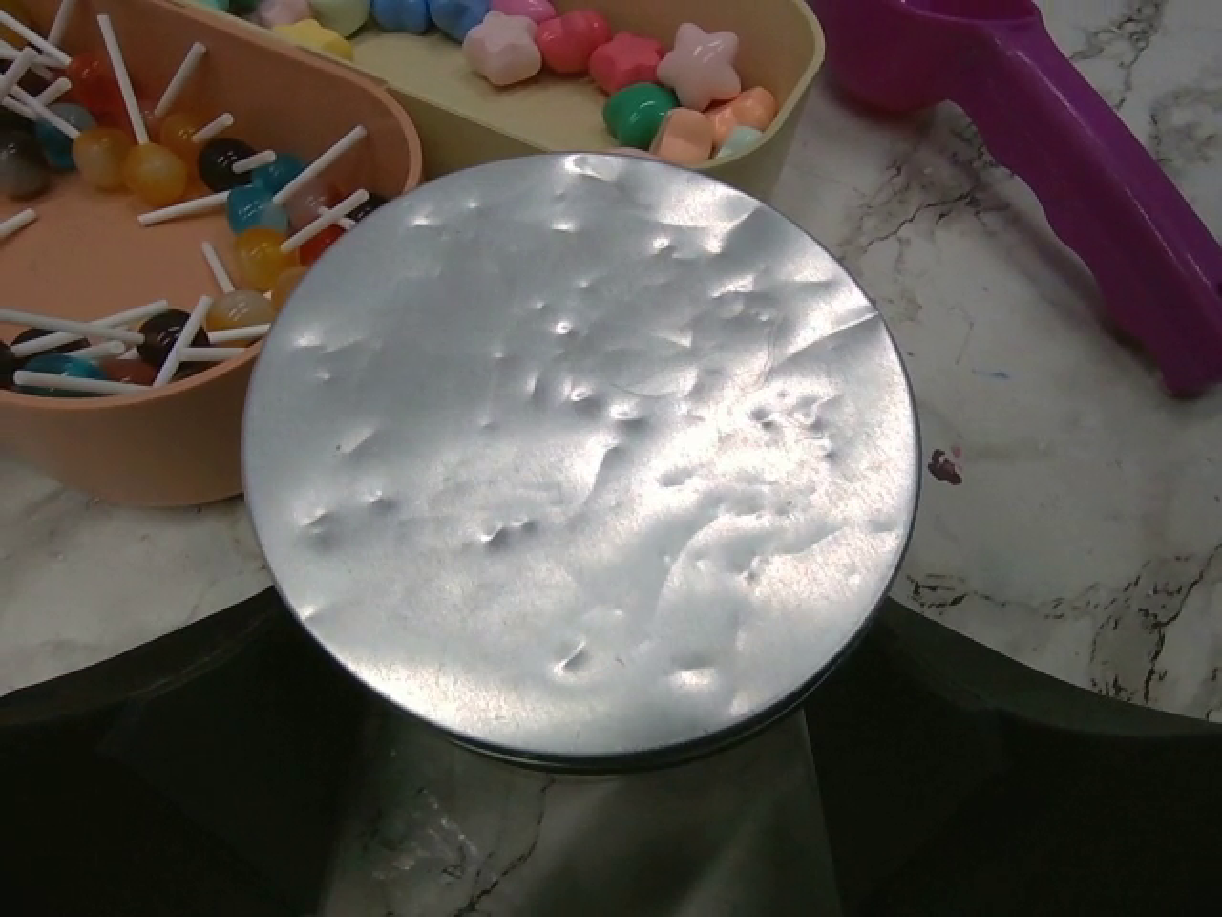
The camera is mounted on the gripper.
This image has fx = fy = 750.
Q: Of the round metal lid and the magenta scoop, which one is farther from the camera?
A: The magenta scoop
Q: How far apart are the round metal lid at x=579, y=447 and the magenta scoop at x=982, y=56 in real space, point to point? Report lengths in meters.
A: 0.197 m
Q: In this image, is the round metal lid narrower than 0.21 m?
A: Yes
